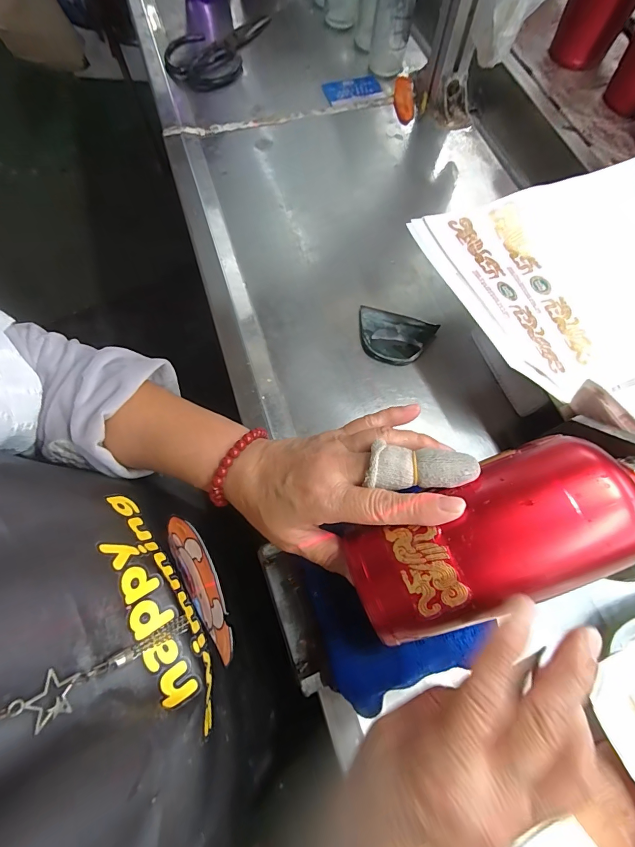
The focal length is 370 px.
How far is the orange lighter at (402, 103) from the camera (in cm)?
54.1
